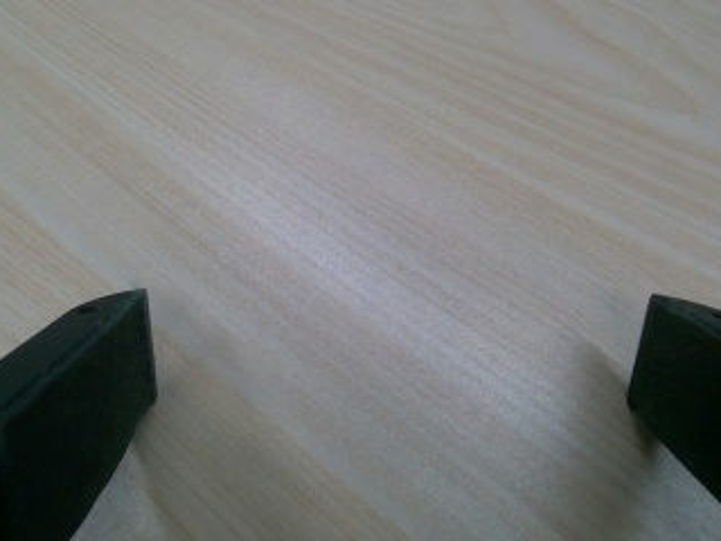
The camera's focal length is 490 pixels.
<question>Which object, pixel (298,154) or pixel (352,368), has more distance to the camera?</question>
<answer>Probably pixel (298,154).</answer>
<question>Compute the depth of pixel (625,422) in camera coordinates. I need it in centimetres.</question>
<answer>Pixel (625,422) sits about 9.9 cm away.</answer>
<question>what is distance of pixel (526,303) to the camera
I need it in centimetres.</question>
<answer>Estimated at 10.9 cm.</answer>
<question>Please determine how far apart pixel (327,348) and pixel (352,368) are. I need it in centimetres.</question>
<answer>They're about 0.7 cm apart.</answer>
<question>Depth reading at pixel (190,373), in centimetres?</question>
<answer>Roughly 10.1 cm from the viewpoint.</answer>
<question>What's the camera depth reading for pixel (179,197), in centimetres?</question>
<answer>Close to 11.8 cm.</answer>
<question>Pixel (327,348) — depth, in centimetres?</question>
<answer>Approximately 10.3 cm.</answer>
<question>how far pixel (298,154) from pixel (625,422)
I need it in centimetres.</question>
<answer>I'd say 9.5 cm.</answer>
